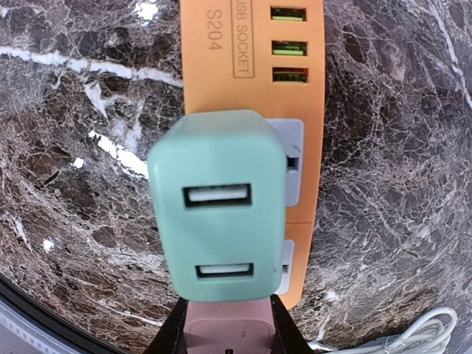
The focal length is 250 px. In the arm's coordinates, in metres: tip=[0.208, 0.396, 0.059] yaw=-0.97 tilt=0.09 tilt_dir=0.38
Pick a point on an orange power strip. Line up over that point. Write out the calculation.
Orange power strip: at (253, 53)
Where the gripper would land: (228, 240)
Gap right in the picture ≈ 0.009 m
Gap up in the picture ≈ 0.093 m
Picture right, in the arm's axes = (cos(yaw), sin(yaw)) = (cos(-0.97), sin(-0.97)) = (0.565, -0.825)
Picture up, in the arm's axes = (-sin(yaw), cos(yaw)) = (0.825, 0.565)
Move = gap right · picture right + gap up · picture up = 0.009 · (0.565, -0.825) + 0.093 · (0.825, 0.565) = (0.082, 0.045) m
Goal = tip + move = (0.208, 0.396) + (0.082, 0.045) = (0.290, 0.441) m
Distance to move = √(0.082² + 0.045²) = 0.094 m
Lined up to begin with (within 0.02 m)? 0.094 ≥ 0.02, so no
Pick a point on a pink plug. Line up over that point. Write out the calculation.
Pink plug: at (240, 327)
Where the gripper would land: (228, 240)
Gap right in the picture ≈ 0.003 m
Gap up in the picture ≈ 0.019 m (measured parallel to the ground, though from here the point appears below the landing spot)
Picture right, in the arm's axes = (cos(yaw), sin(yaw)) = (cos(-0.97), sin(-0.97)) = (0.565, -0.825)
Picture up, in the arm's axes = (-sin(yaw), cos(yaw)) = (0.825, 0.565)
Move = gap right · picture right + gap up · picture up = 0.003 · (0.565, -0.825) + 0.019 · (0.825, 0.565) = (0.017, 0.008) m
Goal = tip + move = (0.208, 0.396) + (0.017, 0.008) = (0.225, 0.404) m
Distance to move = √(0.017² + 0.008²) = 0.019 m
Lined up to begin with (within 0.02 m)? 0.019 < 0.02, so yes
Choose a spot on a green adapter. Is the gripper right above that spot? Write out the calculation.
Green adapter: at (217, 167)
Where the gripper would land: (228, 240)
Gap right in the picture ≈ -0.002 m
Gap up in the picture ≈ 0.068 m
Picture right, in the arm's axes = (cos(yaw), sin(yaw)) = (cos(-0.97), sin(-0.97)) = (0.565, -0.825)
Picture up, in the arm's axes = (-sin(yaw), cos(yaw)) = (0.825, 0.565)
Move = gap right · picture right + gap up · picture up = -0.002 · (0.565, -0.825) + 0.068 · (0.825, 0.565) = (0.055, 0.040) m
Goal = tip + move = (0.208, 0.396) + (0.055, 0.040) = (0.263, 0.436) m
Distance to move = √(0.055² + 0.040²) = 0.068 m
Lined up (within 0.02 m)? 0.068 ≥ 0.02, so no
